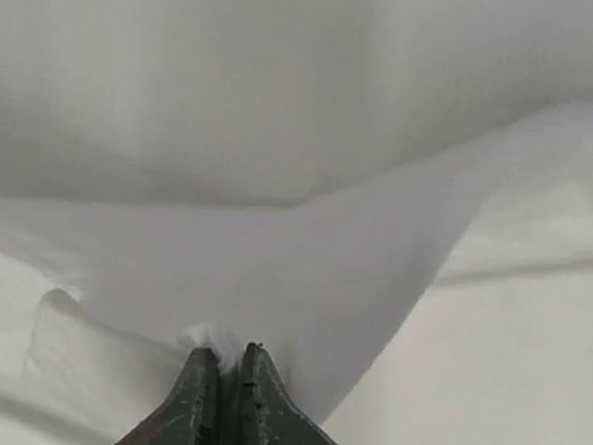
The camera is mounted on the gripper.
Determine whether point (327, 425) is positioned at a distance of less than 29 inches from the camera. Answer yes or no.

Yes.

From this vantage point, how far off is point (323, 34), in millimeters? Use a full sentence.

The z-distance from the camera to point (323, 34) is 290 millimeters.

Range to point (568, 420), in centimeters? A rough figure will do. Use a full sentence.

Point (568, 420) is at a depth of 28 centimeters.

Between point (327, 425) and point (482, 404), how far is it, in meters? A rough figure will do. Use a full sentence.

The straight-line distance between point (482, 404) and point (327, 425) is 0.07 meters.

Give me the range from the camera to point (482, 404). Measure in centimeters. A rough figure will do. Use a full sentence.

The camera is separated from point (482, 404) by 29 centimeters.

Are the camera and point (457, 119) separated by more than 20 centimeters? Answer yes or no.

Yes.

